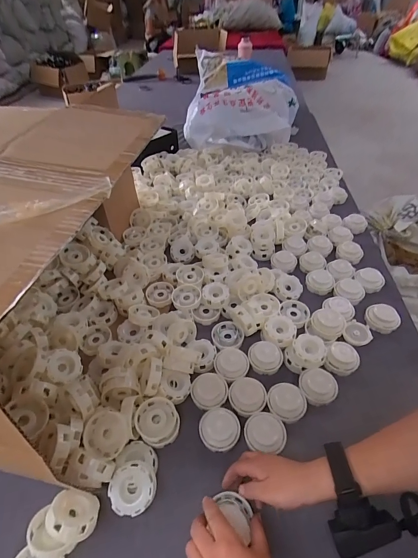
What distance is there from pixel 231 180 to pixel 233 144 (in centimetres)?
22.2

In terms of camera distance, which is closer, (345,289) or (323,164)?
(345,289)

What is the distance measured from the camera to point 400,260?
1071mm

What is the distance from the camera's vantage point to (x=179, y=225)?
0.909 metres

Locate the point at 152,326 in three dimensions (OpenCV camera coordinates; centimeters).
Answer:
(-11.8, 9.9, 64.4)

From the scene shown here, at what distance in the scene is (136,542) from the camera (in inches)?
16.65

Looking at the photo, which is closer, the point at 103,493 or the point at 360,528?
the point at 360,528

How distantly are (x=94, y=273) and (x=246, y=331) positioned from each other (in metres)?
0.372

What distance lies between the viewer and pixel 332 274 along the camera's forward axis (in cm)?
72.7

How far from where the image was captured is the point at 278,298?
70.3 cm

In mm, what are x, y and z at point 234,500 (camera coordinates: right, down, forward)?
(36, 312, 435)

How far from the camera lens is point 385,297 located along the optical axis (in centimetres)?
69.6

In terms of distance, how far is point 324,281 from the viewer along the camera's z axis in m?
0.708

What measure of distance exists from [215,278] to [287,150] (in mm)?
769

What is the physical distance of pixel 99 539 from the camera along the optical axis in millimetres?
423

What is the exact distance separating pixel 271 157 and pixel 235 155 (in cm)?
13.9

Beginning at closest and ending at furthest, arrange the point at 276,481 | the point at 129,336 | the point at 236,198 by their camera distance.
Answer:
the point at 276,481, the point at 129,336, the point at 236,198

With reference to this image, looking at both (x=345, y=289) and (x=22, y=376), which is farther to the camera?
(x=345, y=289)

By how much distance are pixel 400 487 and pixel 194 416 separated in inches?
11.96

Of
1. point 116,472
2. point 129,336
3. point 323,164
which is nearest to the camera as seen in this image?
point 116,472

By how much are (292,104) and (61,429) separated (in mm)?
1373

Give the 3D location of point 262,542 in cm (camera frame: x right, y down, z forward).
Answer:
(6.2, 30.5, 35.8)

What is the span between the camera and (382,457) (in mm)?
354
